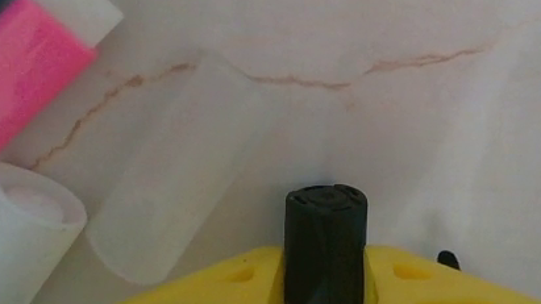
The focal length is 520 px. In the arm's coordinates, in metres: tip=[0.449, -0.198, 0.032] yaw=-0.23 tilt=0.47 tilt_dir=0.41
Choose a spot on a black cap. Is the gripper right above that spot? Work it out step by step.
Black cap: pixel (324, 219)
Where the gripper would land: (324, 272)
Error right in the picture ≈ -0.002 m
Error up in the picture ≈ 0.012 m
Picture right, in the arm's axes = (cos(yaw), sin(yaw)) = (cos(-0.23), sin(-0.23)) = (0.974, -0.228)
Picture up, in the arm's axes = (-sin(yaw), cos(yaw)) = (0.228, 0.974)
Move = error right × picture right + error up × picture up = -0.002 × (0.974, -0.228) + 0.012 × (0.228, 0.974) = (0.001, 0.012) m
Target = tip + move = (0.449, -0.198) + (0.001, 0.012) = (0.450, -0.186) m
Length of the move = √(0.001² + 0.012²) = 0.012 m
Lined up (within 0.02 m)? 0.012 < 0.02, so yes
